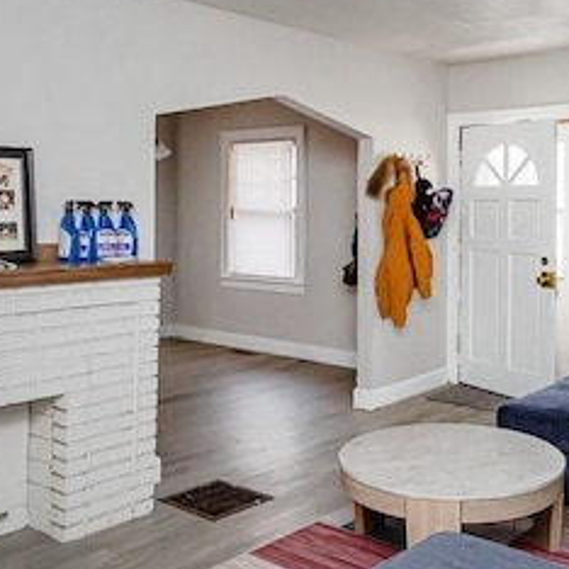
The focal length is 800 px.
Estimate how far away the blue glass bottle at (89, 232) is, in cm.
352.2
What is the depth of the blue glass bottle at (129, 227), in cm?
368.4
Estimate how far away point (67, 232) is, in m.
3.496
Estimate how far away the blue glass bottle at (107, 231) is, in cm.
357.2
